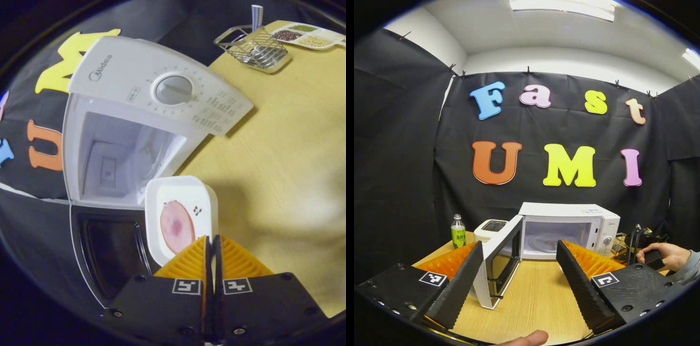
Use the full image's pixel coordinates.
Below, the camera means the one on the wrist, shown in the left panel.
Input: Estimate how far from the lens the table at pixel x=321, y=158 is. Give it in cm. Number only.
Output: 9.4
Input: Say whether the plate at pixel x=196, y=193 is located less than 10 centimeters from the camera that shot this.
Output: No
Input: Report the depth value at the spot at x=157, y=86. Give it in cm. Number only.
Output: 11.6
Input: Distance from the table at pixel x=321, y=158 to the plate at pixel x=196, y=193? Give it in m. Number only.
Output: 0.146
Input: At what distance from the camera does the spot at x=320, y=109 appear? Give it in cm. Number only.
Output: 9.2
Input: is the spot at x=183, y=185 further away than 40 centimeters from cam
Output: No
